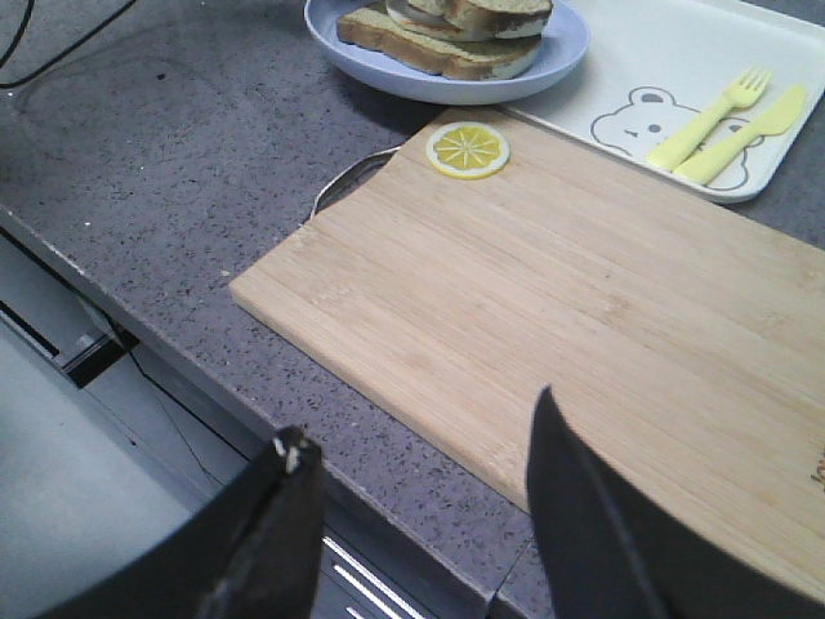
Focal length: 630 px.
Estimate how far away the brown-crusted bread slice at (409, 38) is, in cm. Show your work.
Physical size: about 15.4 cm
Endpoints: (338, 22), (528, 65)
Apparent size = sqrt((528 - 338)^2 + (65 - 22)^2) = 195 px
Depth = focal length * physical size / apparent size = 630 * 15.4 / 195 = 49.8 cm
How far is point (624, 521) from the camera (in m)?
0.08
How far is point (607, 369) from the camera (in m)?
0.33
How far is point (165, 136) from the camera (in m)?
0.48
